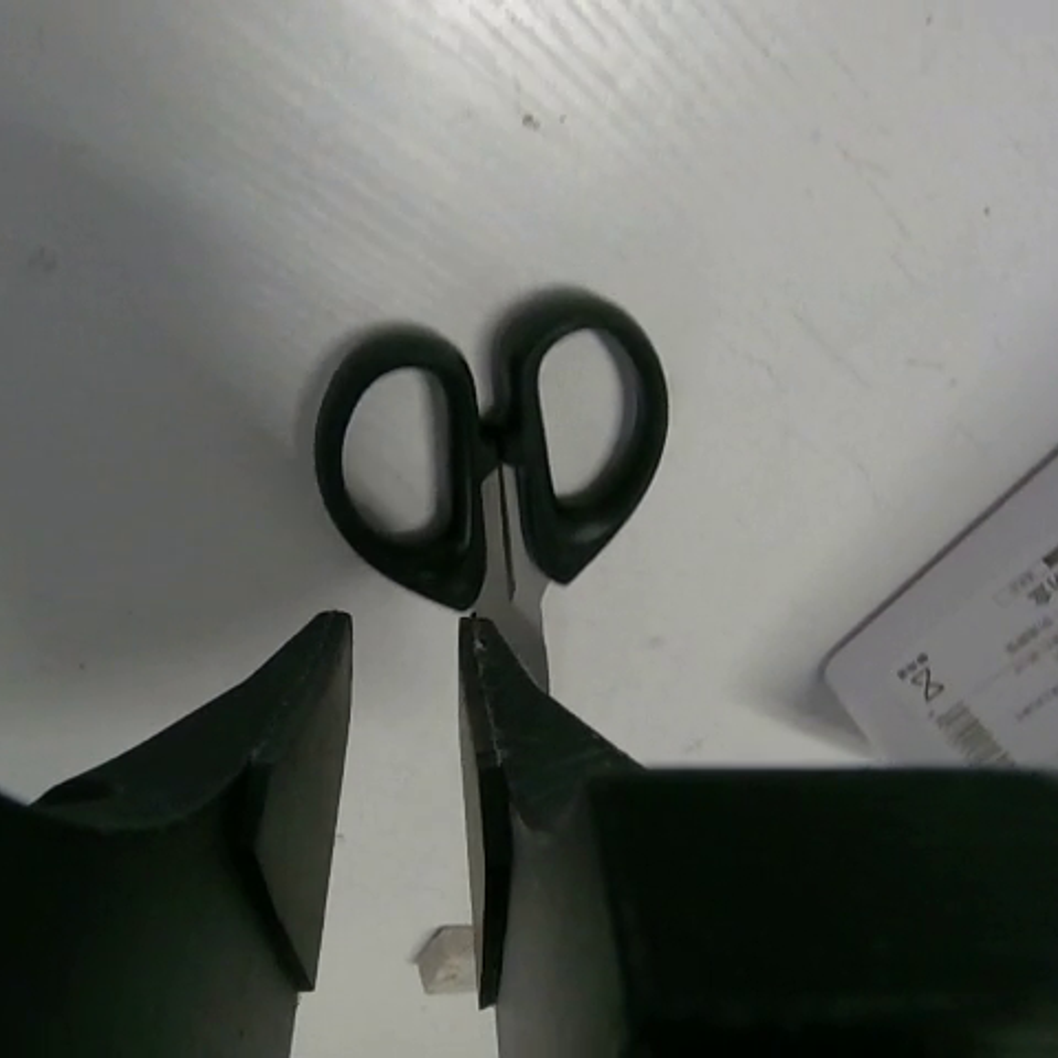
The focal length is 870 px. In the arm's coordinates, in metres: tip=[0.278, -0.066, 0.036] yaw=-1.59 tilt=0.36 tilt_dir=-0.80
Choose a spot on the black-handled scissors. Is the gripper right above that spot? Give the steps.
Black-handled scissors: pixel (494, 455)
Going straight down, the gripper lands at: (376, 559)
Offset right in the image ≈ 0.022 m
Offset up in the image ≈ 0.021 m
Image right, in the arm's axes = (cos(yaw), sin(yaw)) = (cos(-1.59), sin(-1.59)) = (-0.019, -1.000)
Image up, in the arm's axes = (-sin(yaw), cos(yaw)) = (1.000, -0.019)
Move = offset right × image right + offset up × image up = 0.022 × (-0.019, -1.000) + 0.021 × (1.000, -0.019) = (0.021, -0.022) m
New position = tip + move = (0.278, -0.066) + (0.021, -0.022) = (0.299, -0.088) m
Distance to move = √(0.021² + (-0.022)²) = 0.030 m
Lined up (within 0.02 m)? 0.030 ≥ 0.02, so no
